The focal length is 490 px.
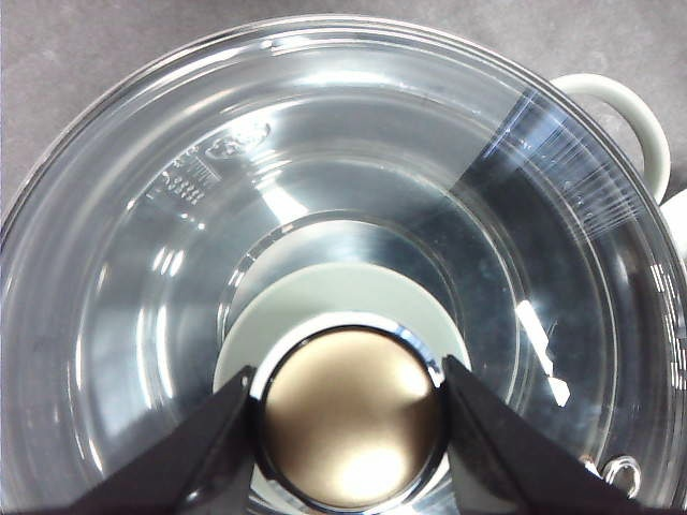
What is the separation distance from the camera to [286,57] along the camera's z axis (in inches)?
6.82

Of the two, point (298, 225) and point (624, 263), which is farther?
point (298, 225)

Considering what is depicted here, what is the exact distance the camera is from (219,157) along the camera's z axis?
0.668 feet

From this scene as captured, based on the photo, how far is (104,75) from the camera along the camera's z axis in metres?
0.311

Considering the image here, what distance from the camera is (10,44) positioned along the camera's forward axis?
1.013ft

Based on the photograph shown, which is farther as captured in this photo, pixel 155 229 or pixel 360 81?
pixel 155 229

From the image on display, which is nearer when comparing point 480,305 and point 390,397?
point 390,397

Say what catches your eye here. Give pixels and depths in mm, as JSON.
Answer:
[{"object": "knob", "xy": [351, 416], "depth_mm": 110}]

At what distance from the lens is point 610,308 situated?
194 millimetres

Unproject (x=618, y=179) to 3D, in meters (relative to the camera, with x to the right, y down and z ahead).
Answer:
(0.097, -0.029, 0.182)

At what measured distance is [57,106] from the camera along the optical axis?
1.013 ft

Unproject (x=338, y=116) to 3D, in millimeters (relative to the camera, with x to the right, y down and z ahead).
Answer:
(-8, -59, 206)

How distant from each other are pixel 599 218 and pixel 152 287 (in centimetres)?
19.4

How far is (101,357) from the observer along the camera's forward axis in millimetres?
201

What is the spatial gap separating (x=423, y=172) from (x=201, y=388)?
0.158 meters

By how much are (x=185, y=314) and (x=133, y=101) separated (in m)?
0.117

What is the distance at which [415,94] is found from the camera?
18.7 cm

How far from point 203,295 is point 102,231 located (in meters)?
0.075
